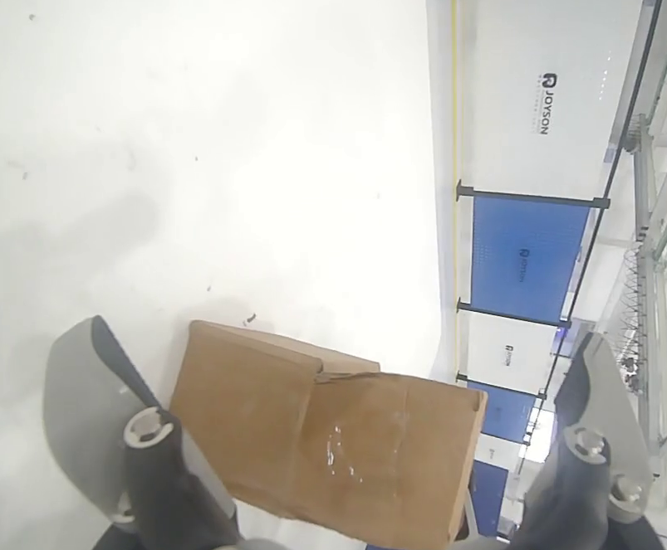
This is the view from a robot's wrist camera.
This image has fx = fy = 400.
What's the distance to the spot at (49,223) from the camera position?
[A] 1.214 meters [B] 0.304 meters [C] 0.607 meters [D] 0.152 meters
[D]
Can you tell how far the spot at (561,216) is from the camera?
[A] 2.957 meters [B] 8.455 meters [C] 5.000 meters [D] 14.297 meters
[A]
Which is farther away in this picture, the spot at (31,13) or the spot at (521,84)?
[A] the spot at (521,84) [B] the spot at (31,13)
[A]
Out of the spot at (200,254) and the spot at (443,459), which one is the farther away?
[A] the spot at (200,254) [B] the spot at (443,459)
[A]
